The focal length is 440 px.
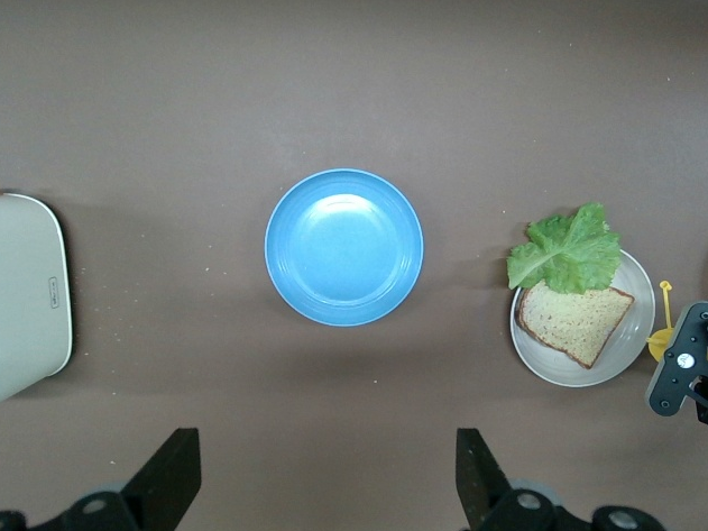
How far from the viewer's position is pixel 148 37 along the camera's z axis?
1.732 feet

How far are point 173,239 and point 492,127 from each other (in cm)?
43.5

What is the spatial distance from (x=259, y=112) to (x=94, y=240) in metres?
0.267

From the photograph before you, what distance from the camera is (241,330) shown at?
0.579 m

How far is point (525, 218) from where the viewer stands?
0.577 m

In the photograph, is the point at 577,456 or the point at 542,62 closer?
the point at 542,62

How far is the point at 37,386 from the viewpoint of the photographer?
577 mm

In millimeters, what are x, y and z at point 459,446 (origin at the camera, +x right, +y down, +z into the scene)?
(35, 60, 143)

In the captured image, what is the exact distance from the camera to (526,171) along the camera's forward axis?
569 mm

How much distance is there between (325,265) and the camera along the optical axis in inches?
22.25

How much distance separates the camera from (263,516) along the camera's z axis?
2.018 ft

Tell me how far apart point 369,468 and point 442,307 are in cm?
25.4

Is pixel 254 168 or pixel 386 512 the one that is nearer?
pixel 254 168

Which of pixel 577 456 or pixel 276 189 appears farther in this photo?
pixel 577 456

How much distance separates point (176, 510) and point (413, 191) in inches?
19.09

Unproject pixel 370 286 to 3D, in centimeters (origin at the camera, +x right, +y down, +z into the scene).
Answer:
(2.2, 2.8, 57.1)

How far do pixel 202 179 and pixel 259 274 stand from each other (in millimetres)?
140

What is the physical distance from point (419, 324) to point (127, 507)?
50.5 centimetres

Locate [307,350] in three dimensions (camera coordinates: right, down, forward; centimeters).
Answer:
(-6.2, 11.5, 58.7)

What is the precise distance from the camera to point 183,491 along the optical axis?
5.35 inches

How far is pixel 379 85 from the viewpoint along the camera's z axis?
547mm
